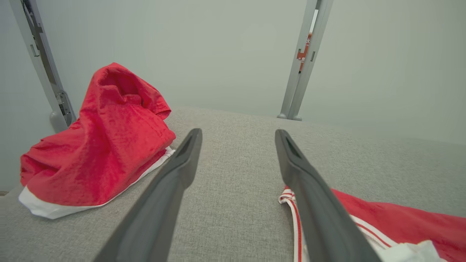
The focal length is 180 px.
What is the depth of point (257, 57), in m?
0.656
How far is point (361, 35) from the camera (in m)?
0.592
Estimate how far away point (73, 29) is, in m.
0.642
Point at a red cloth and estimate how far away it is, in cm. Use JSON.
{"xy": [85, 163], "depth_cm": 18.8}
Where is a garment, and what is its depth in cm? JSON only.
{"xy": [394, 225], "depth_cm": 19.0}
